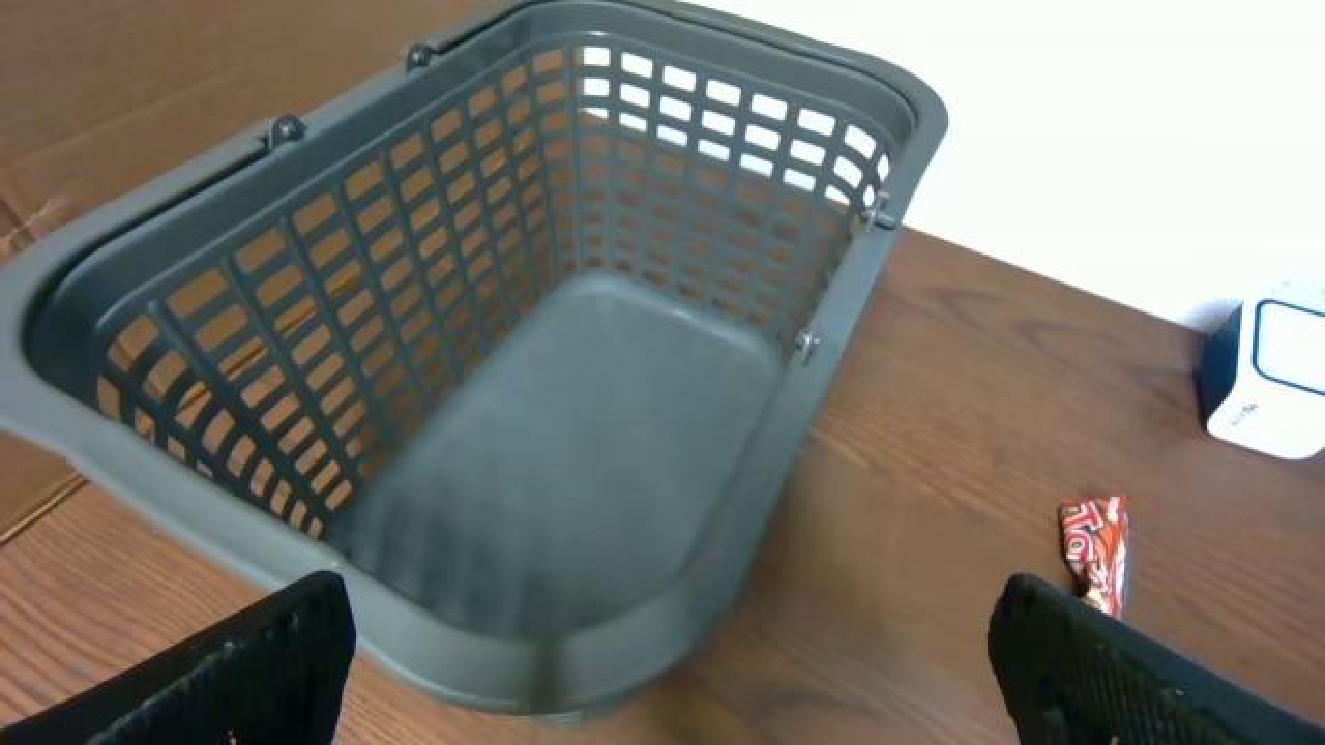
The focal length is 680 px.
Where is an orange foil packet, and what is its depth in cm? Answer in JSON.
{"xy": [1092, 518], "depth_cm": 50.3}
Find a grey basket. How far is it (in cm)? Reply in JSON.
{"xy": [462, 319], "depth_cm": 52.0}
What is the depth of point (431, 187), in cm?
44.1
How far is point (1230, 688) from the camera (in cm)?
6.4
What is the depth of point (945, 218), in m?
0.750
